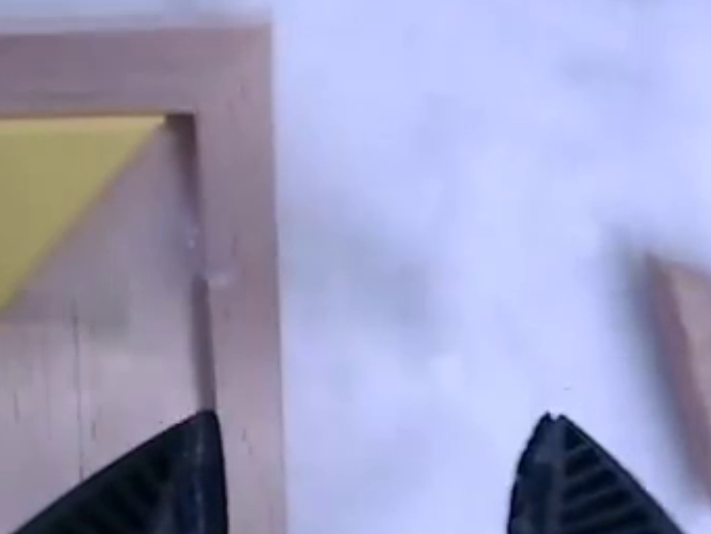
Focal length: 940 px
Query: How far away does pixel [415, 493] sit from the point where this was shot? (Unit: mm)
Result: It's 162mm away.
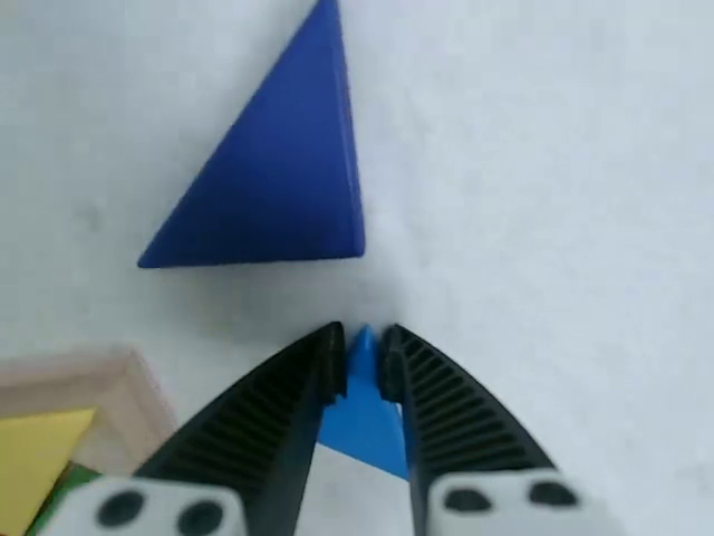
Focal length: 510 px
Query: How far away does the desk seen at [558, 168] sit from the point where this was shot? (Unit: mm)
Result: It's 101mm away.
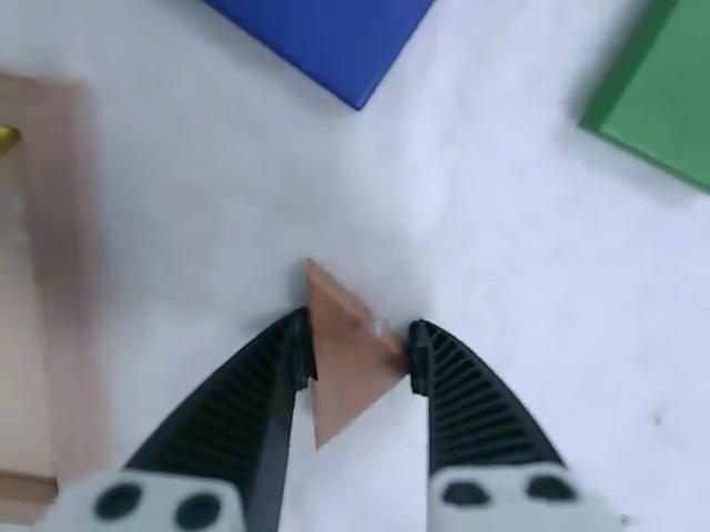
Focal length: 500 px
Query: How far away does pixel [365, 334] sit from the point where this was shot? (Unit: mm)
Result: It's 124mm away.
